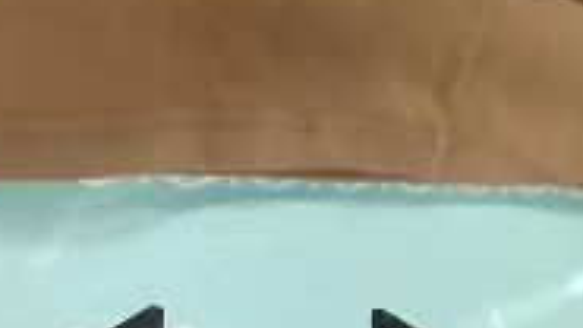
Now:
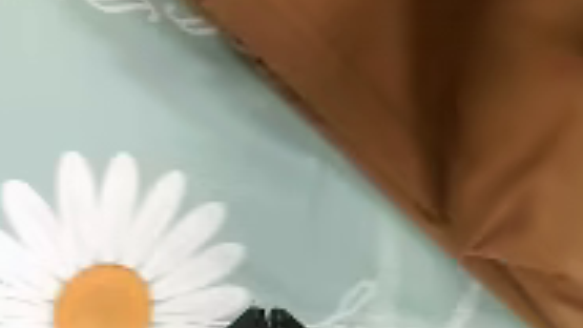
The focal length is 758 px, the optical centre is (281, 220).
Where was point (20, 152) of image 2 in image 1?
out of view
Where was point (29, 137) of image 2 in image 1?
[34, 327]
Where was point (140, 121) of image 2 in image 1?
[145, 287]
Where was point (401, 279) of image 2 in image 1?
out of view
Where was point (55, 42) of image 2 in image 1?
[49, 227]
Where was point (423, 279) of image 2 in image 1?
out of view
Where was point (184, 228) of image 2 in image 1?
out of view
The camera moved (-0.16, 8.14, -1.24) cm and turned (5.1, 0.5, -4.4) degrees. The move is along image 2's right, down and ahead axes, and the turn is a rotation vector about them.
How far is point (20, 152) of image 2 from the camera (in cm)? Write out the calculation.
Same point in image 1: out of view, so can't triangulate
Estimated depth ≈ 26.3 cm
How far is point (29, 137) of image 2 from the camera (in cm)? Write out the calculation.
Same point in image 1: (34, 327)
Lens distortion: small
Without the rotation = (34, 327) rotated by (-5.1, -0.5, 4.4) degrees = (12, 377)
Shift in y = 377 − 137 = 240 px
Pixels from centre = 377 − 220 = 157 px
Depth = (focal length × move down − pixels from centre × move ahead) / shift = (758 × 8.14 − 157 × (-1.24)) / 240 = (6170.12 − (-194.68)) / 240 = 6364.8 / 240 = 26.5 cm
